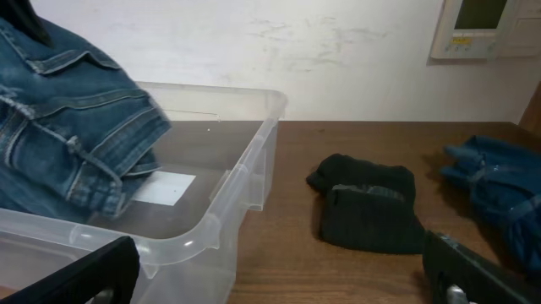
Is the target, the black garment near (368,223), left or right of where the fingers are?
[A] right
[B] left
A

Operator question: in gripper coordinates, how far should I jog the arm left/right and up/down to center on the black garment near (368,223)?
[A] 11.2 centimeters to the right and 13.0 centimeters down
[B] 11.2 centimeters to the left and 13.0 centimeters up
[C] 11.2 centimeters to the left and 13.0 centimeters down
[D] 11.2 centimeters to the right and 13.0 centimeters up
A

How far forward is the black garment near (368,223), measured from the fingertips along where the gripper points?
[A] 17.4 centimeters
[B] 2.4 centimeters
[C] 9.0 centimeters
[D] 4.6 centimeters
A

